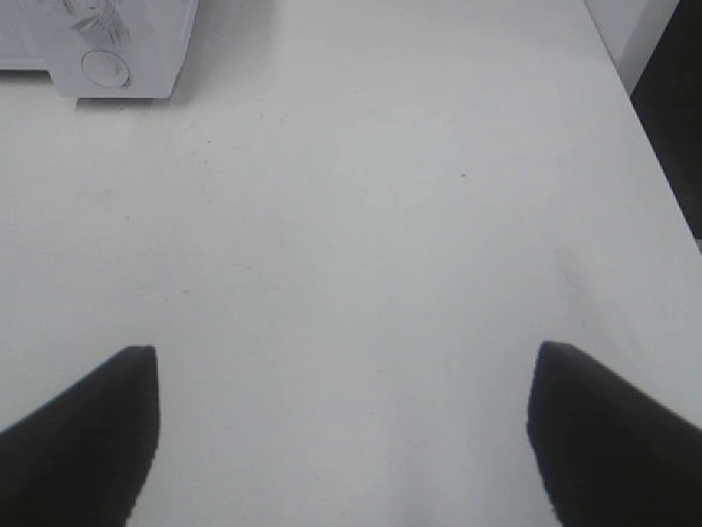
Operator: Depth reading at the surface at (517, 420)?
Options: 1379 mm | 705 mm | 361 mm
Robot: 361 mm
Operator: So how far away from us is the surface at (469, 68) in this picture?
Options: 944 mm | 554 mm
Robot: 554 mm
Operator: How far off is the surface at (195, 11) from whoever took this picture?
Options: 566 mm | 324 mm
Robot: 566 mm
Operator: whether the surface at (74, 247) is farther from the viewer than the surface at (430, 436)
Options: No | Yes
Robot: Yes
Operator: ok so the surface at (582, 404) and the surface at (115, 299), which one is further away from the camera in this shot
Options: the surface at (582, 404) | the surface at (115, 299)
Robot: the surface at (115, 299)
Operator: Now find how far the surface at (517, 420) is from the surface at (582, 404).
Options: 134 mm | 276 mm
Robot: 276 mm
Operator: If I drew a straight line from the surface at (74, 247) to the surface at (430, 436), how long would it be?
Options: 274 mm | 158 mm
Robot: 274 mm
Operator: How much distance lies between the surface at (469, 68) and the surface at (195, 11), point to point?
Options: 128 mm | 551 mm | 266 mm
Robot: 266 mm
